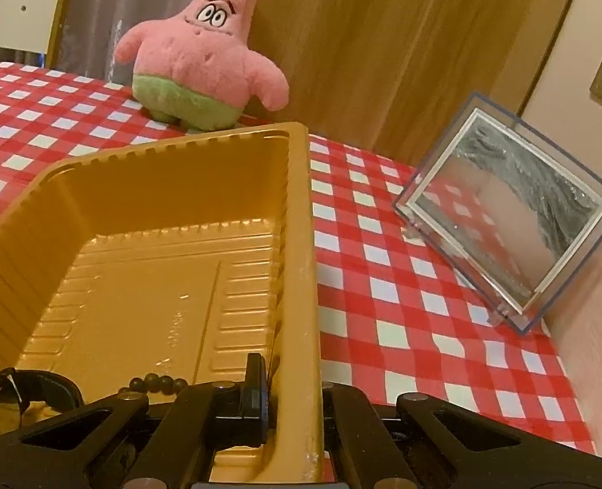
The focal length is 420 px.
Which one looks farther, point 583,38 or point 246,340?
point 583,38

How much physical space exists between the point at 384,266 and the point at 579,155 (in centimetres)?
30.9

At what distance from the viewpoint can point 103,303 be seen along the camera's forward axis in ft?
0.78

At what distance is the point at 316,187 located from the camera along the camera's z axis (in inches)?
19.86

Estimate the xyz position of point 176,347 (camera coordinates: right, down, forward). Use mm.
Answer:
(-63, 52, 206)

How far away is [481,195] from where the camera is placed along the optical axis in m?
0.43

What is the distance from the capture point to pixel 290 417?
96 mm

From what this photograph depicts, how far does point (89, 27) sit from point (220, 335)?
5.145 ft

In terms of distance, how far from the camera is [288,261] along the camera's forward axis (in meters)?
0.15

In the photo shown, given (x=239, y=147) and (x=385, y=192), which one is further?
(x=385, y=192)

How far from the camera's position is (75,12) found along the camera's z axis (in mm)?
1238

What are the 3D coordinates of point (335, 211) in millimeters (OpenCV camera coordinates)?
(39, -36, 470)

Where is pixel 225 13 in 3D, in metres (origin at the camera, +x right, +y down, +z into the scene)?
(-0.091, -0.296, 0.481)

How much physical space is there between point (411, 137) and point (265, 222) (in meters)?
0.43

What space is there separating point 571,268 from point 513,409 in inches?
5.82

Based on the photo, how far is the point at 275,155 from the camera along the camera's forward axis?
274 mm

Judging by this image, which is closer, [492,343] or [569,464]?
[569,464]

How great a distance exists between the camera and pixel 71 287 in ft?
0.82

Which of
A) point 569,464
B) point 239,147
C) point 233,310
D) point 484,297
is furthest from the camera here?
point 484,297

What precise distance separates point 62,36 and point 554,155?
1.61 meters

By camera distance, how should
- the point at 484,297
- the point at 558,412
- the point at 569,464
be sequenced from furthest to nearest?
the point at 484,297 > the point at 558,412 > the point at 569,464

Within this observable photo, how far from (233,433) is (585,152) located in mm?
535

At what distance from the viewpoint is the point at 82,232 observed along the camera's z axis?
289 millimetres
